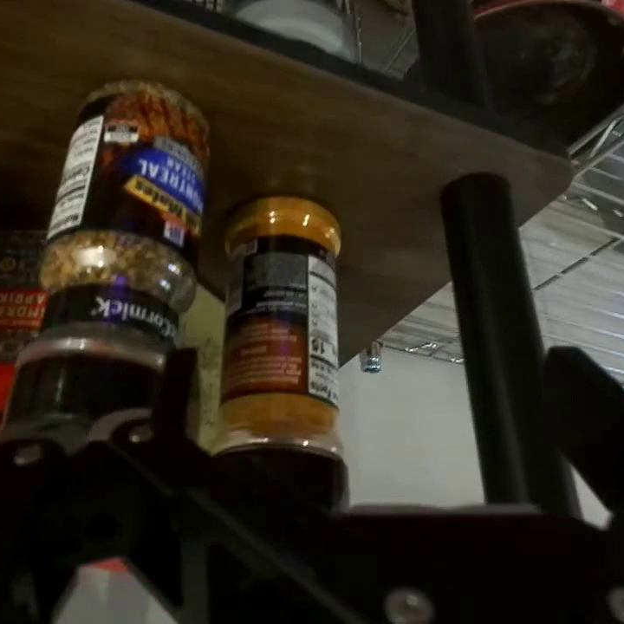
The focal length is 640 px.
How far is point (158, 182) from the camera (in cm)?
21.9
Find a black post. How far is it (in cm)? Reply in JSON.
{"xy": [491, 321], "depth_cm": 24.1}
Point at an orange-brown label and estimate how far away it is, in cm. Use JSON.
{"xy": [277, 328], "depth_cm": 26.5}
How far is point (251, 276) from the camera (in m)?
0.283
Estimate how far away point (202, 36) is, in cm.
22.1
